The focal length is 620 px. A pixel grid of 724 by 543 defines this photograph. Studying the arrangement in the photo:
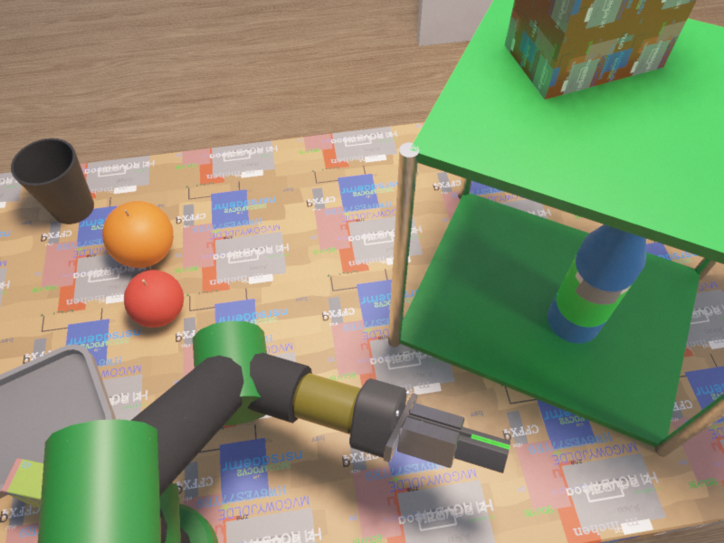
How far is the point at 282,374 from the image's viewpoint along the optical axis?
54.5cm

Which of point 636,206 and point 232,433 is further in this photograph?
point 232,433

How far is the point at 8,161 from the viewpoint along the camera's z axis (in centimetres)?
182.2

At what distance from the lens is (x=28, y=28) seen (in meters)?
2.150

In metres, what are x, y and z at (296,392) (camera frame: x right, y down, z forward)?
(-0.057, 0.106, 0.543)

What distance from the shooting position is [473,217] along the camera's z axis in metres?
0.795

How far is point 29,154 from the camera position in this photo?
2.506 feet

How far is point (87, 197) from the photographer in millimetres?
796

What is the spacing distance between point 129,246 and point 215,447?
250 millimetres

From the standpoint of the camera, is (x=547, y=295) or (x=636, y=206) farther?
(x=547, y=295)

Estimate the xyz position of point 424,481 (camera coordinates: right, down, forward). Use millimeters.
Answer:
(64, 213, 630)

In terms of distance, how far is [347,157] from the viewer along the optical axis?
86.5 centimetres

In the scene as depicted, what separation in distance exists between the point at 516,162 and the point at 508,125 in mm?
37

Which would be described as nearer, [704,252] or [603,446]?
[704,252]

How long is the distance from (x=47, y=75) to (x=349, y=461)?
1901 millimetres

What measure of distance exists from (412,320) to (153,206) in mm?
337

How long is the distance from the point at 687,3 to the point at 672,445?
408 mm

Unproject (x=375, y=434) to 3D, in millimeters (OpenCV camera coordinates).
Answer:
(11, 137, 522)

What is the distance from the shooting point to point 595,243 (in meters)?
0.583

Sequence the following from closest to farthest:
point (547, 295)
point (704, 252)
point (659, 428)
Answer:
point (704, 252) → point (659, 428) → point (547, 295)

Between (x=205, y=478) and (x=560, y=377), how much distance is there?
390 mm

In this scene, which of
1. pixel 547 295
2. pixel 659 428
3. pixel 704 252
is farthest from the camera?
pixel 547 295

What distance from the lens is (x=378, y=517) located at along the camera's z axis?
0.612 metres
